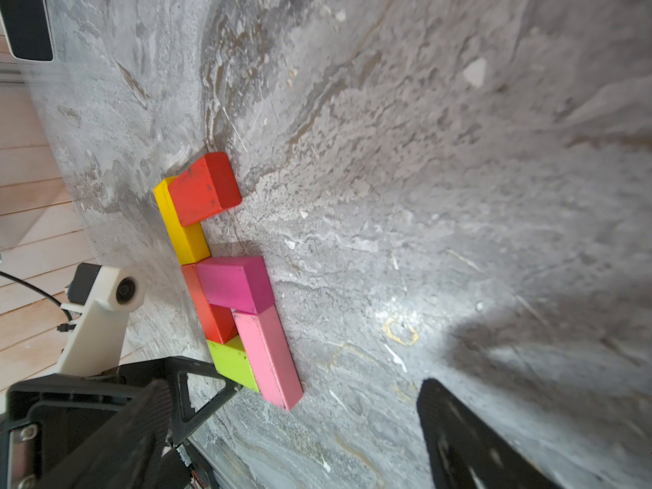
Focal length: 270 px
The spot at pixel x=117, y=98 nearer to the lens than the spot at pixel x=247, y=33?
no
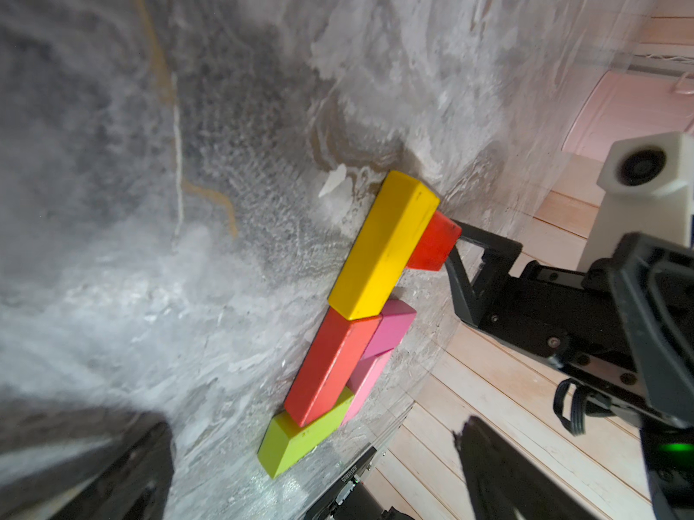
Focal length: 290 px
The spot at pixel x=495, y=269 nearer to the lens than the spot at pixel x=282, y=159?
no
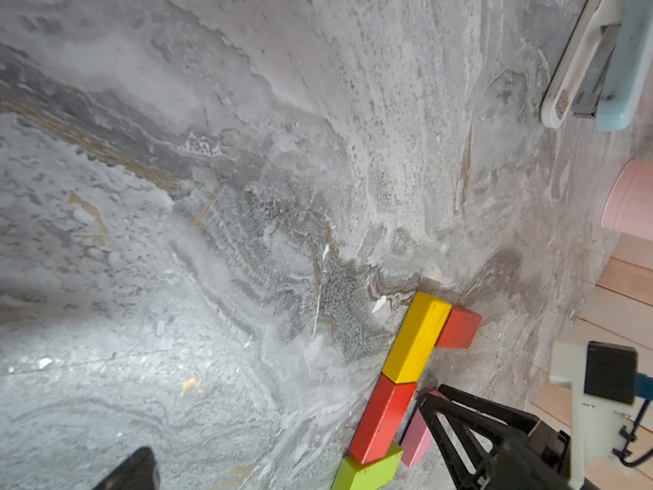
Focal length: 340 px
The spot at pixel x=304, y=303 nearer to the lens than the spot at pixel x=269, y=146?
no
